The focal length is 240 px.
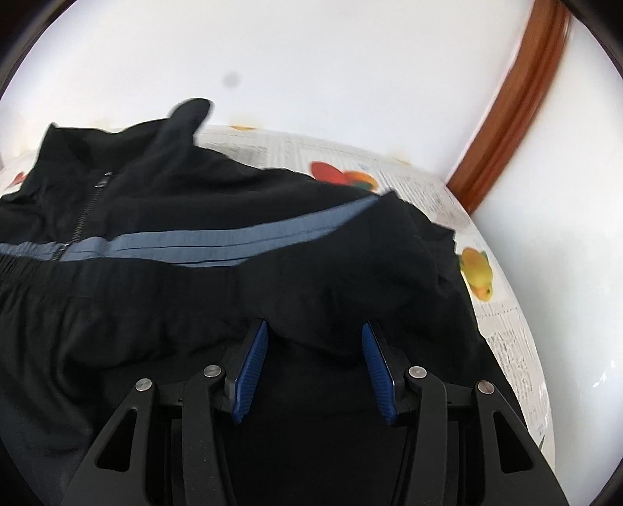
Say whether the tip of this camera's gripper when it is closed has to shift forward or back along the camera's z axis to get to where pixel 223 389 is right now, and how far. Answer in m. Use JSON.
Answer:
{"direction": "back", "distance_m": 0.061}

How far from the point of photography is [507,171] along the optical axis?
0.290m

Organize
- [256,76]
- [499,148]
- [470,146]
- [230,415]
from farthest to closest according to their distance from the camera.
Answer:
1. [470,146]
2. [499,148]
3. [256,76]
4. [230,415]

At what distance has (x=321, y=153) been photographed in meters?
0.303

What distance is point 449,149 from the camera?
0.329 meters

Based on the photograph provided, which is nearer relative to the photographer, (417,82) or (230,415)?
(230,415)

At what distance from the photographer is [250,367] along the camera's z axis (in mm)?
80

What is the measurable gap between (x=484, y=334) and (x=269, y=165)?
0.295 meters

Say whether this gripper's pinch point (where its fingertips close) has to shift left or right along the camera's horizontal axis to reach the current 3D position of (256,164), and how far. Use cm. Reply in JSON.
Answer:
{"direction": "left", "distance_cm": 7.0}

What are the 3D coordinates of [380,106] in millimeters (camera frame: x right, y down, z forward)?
(87, -216, 270)

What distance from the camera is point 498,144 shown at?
273mm

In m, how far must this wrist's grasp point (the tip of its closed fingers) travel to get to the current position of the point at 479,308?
0.187

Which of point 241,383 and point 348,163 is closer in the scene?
point 241,383

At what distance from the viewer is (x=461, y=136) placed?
305 mm

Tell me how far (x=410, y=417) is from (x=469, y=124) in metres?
0.419

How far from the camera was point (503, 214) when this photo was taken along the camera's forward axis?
0.314 metres

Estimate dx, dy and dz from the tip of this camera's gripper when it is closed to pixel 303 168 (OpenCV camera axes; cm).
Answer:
(-1.7, -14.7, 13.6)

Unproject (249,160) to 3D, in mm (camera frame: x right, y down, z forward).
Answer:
(-79, -119, 252)

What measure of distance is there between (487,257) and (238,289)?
311mm

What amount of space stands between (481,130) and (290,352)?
0.433 meters

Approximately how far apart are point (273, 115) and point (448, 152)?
289mm

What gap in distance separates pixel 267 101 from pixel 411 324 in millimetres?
297

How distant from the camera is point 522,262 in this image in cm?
27.9

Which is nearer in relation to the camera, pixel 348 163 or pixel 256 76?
pixel 256 76

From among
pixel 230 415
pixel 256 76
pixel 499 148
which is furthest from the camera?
pixel 499 148

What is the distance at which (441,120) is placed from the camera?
0.284 metres

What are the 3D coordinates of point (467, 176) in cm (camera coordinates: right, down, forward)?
(26.6, -15.3, 34.4)
